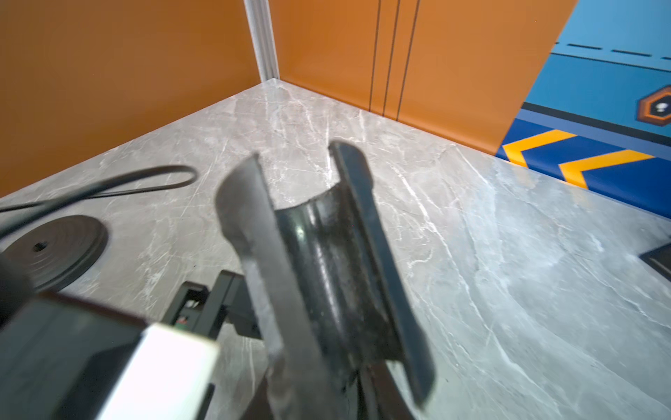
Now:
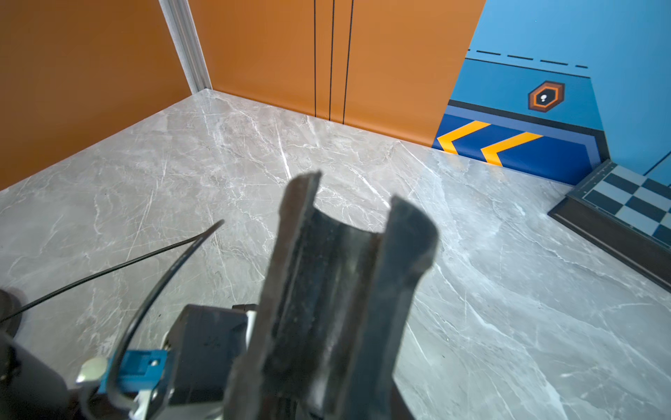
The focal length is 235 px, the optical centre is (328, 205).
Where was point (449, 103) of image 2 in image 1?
[523, 106]
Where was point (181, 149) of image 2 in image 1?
[241, 130]
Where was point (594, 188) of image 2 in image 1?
out of view
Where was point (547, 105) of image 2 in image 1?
[665, 116]
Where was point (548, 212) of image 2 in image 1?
[641, 255]
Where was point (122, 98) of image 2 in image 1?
[204, 82]
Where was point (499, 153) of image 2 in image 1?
[585, 173]
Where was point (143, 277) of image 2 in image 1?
[189, 232]
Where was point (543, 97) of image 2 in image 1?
[661, 106]
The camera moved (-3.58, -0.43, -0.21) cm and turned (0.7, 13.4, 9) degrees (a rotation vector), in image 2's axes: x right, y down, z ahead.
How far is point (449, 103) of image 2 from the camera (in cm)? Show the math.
Same point in image 1: (523, 106)
Lens distortion: small, but non-square pixels can throw off triangulation
Depth by eye ≈ 43.8 cm
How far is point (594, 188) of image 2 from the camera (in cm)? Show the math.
Same point in image 1: out of view, so can't triangulate
Depth by eye ≈ 34.1 cm
